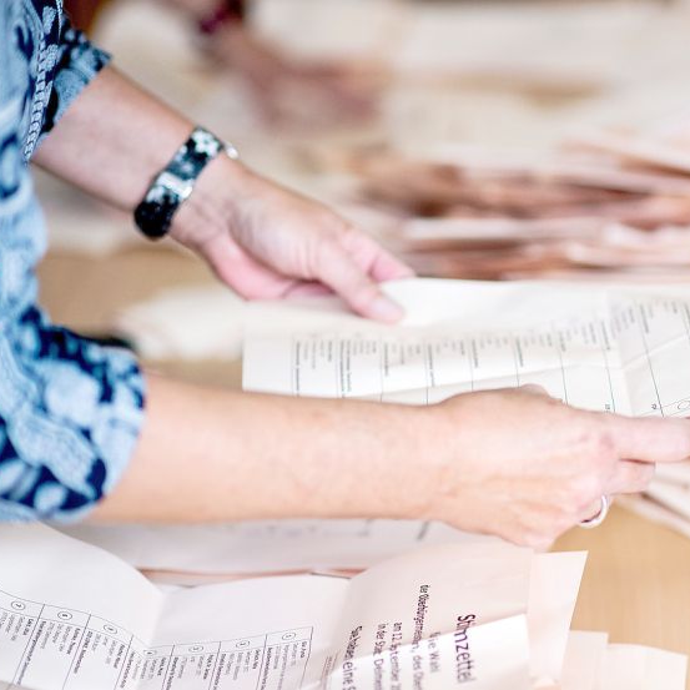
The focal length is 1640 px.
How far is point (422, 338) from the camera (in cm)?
82.3
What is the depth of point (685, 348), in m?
0.78
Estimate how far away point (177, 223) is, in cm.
85.8
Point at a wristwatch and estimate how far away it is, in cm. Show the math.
Location: (177, 182)
Opposite edges: (141, 231), (213, 135)
Size in pixels = sqrt((213 - 141)**2 + (231 - 135)**2) = 120 px
Physical size ~ 6.2 cm
Distance = focal length * physical size / size in pixels = 1640 * 6.2 / 120 = 84.7 cm
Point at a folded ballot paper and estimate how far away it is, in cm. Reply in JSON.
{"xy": [649, 346], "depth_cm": 79.5}
